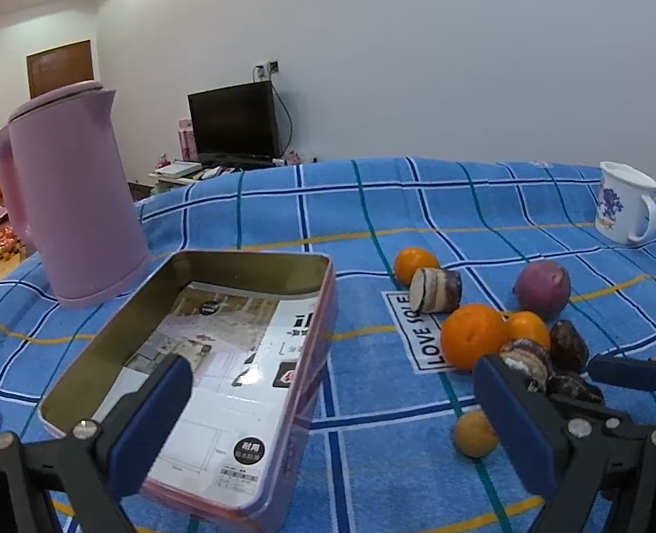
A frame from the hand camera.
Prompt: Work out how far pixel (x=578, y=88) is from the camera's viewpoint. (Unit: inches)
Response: Roughly 35.0 in

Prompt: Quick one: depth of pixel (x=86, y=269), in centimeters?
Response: Roughly 28.8 cm

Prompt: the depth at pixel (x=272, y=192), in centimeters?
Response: Roughly 42.0 cm

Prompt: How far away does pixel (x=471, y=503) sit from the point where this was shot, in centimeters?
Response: Roughly 12.9 cm

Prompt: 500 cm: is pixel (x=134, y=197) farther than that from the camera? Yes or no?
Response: No

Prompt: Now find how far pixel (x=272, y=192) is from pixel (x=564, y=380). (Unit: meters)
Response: Roughly 0.374 m

